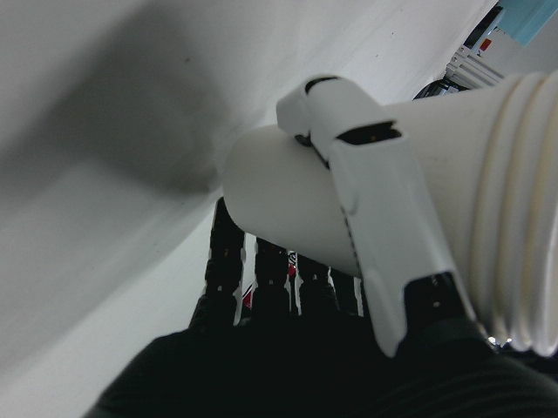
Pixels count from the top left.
The depth of the white cups at column 288, row 186 is 127 millimetres.
The camera sees the spot at column 328, row 361 at a depth of 76 millimetres.
Between the spot at column 100, row 131 and the spot at column 447, row 111, the more distant from the lens is the spot at column 100, row 131.
The nearer to the camera, of the spot at column 176, row 152 and the spot at column 261, row 350, is the spot at column 261, row 350.
The spot at column 351, row 57 has a depth from the camera of 278 millimetres.
